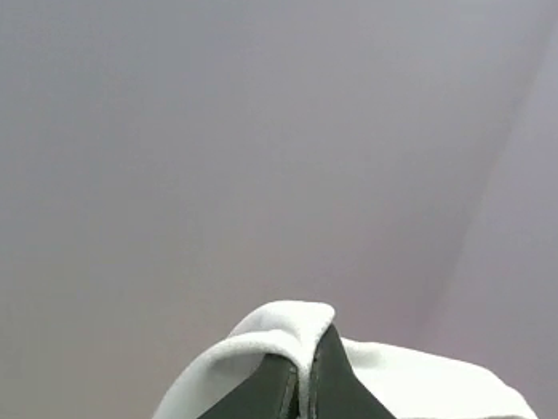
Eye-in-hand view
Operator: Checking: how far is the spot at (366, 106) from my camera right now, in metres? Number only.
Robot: 0.523
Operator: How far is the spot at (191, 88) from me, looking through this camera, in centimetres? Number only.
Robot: 51.5
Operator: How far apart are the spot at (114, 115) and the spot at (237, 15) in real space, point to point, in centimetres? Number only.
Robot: 12.5
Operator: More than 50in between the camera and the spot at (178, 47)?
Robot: no
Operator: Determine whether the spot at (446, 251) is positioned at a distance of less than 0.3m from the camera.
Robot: no
